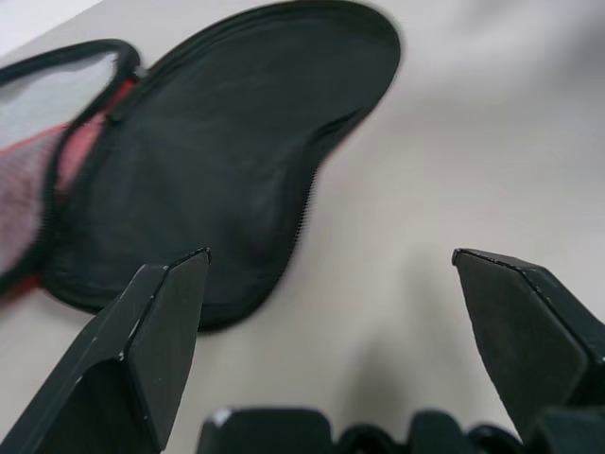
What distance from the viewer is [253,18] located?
303mm

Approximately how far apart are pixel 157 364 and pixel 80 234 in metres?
0.151

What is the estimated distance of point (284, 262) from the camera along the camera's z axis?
15.9 cm

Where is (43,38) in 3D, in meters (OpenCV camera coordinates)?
(-0.295, -0.218, 0.418)

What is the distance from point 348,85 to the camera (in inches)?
8.80

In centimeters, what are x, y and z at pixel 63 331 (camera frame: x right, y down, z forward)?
(-10.5, 4.5, 16.2)

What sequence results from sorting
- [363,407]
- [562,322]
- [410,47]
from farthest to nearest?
[410,47], [363,407], [562,322]

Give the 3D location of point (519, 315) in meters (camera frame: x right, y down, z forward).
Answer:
(0.044, 0.017, 0.075)

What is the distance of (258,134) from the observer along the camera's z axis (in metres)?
0.211

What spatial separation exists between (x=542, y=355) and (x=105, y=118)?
0.275 metres

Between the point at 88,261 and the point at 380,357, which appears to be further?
the point at 88,261

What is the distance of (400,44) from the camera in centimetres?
23.9

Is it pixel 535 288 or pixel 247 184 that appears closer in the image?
pixel 535 288

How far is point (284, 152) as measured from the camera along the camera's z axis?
196 mm

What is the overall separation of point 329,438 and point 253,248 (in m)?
0.119

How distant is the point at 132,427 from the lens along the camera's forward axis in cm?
6.3

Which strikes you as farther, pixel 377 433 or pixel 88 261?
pixel 88 261

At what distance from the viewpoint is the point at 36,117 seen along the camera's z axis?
0.966ft

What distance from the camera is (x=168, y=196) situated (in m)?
0.195

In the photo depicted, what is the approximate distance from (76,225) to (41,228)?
0.062 ft

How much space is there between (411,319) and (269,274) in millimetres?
59

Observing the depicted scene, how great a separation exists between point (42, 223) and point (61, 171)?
4.3cm

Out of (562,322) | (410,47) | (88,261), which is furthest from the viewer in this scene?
(410,47)
